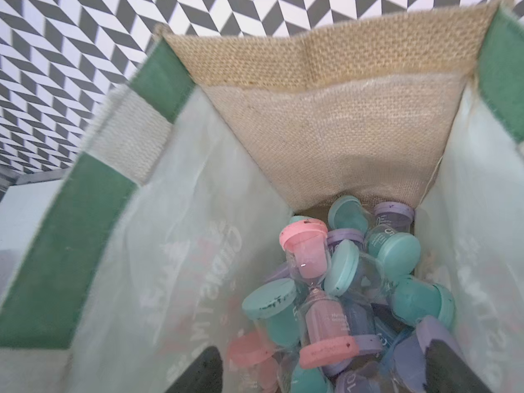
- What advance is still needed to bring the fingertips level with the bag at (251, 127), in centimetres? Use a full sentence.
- The axial distance from the jaws to the bag at (251, 127) is 13.9 centimetres.
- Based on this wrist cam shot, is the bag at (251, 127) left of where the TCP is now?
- Yes.
